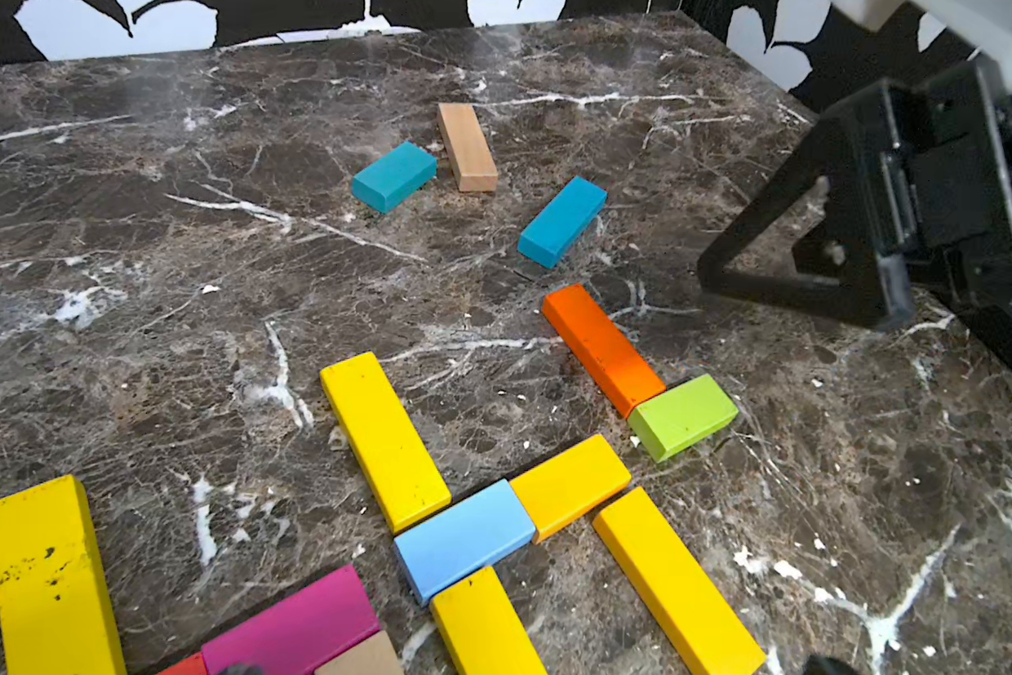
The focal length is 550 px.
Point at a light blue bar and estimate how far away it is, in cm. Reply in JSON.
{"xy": [470, 535], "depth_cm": 25.2}
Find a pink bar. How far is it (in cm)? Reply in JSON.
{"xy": [323, 619], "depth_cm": 22.0}
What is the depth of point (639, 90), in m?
0.573
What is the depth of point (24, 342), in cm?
27.8
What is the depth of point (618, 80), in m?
0.576
